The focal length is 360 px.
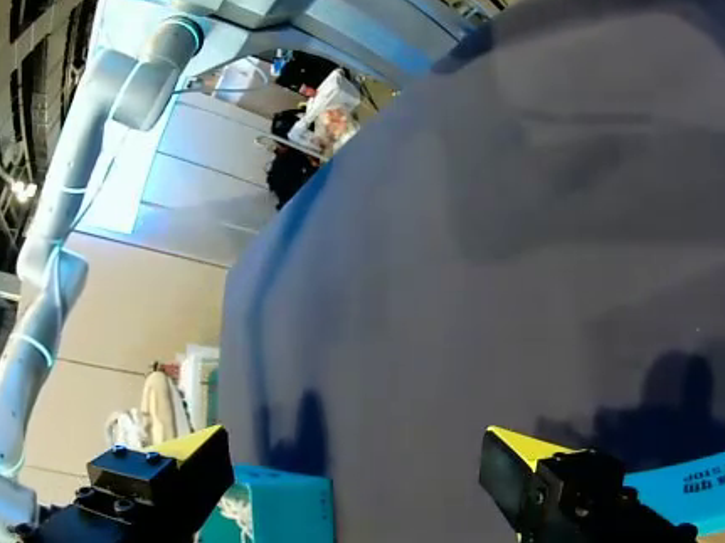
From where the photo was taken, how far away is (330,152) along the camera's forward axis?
2526 mm

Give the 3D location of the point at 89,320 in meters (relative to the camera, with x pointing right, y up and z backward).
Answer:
(-1.712, -0.270, -1.742)

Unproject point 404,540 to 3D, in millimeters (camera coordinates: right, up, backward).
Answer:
(55, -334, -350)

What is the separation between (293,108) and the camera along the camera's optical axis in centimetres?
303.0

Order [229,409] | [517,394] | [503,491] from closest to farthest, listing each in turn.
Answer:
[503,491] → [517,394] → [229,409]

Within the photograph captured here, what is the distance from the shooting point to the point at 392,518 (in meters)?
0.377

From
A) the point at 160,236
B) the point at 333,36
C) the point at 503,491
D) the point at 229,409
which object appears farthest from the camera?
the point at 160,236

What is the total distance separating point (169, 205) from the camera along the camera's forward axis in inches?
88.59

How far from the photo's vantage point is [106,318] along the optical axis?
71.58 inches

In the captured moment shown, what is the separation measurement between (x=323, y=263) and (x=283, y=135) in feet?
7.935

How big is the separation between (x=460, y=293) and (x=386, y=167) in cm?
28.0

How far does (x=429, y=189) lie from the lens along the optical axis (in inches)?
19.12

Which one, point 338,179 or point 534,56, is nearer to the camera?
point 534,56

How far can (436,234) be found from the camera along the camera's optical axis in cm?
45.4

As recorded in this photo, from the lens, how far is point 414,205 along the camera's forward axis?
1.648ft

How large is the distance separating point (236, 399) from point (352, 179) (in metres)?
0.667

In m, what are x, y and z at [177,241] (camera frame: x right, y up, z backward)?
(-1.255, 0.225, -2.190)

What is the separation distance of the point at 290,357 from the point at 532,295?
505 mm

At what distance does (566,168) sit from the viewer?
1.053 ft

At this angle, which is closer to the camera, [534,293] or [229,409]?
[534,293]

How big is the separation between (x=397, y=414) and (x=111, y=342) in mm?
2162

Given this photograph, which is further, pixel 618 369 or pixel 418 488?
pixel 418 488

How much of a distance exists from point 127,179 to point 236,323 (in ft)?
4.527
